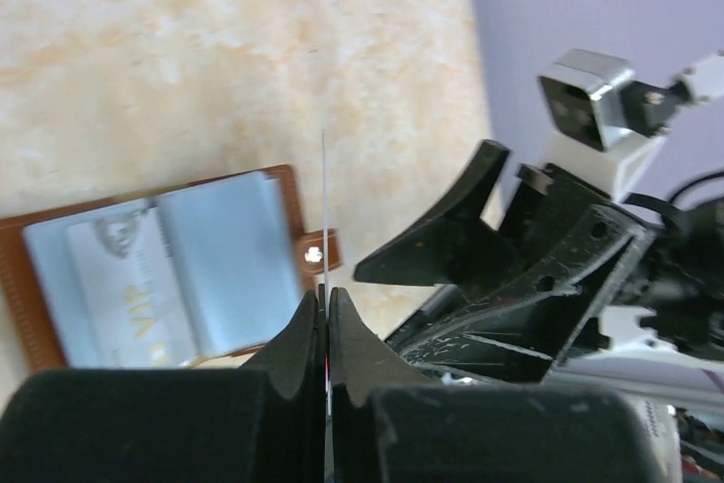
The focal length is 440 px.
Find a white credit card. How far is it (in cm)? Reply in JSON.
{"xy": [118, 247], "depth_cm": 21.1}
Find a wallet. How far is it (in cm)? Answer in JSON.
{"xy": [46, 322], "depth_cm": 18.3}
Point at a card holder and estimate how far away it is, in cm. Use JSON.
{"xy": [2, 230], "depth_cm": 17.5}
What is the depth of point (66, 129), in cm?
20.4
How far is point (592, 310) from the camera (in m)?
0.20
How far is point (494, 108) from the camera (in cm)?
70.4
